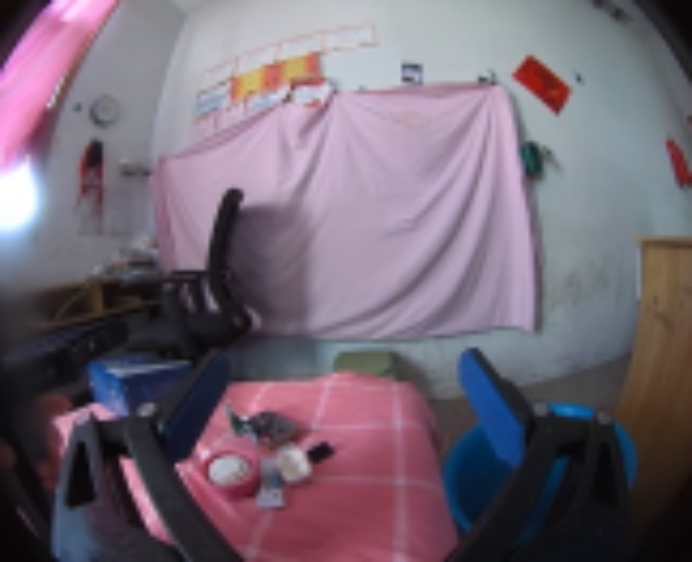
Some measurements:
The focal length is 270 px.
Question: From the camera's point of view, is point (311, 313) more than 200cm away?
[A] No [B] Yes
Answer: [A] No

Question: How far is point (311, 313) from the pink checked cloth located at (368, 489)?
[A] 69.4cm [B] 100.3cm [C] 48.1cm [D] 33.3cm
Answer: [B] 100.3cm

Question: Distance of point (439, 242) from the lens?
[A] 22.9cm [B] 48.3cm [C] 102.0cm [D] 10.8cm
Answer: [C] 102.0cm

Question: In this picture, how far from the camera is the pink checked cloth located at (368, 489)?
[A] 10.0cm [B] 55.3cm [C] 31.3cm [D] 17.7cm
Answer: [D] 17.7cm

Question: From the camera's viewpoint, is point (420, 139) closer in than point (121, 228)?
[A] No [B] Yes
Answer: [B] Yes

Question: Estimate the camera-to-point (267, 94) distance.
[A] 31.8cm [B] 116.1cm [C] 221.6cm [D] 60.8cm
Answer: [B] 116.1cm

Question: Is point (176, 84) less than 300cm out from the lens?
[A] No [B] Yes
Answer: [B] Yes

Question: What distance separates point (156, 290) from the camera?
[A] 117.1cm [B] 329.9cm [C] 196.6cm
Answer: [A] 117.1cm

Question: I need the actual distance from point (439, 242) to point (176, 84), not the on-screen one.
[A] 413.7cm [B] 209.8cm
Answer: [B] 209.8cm

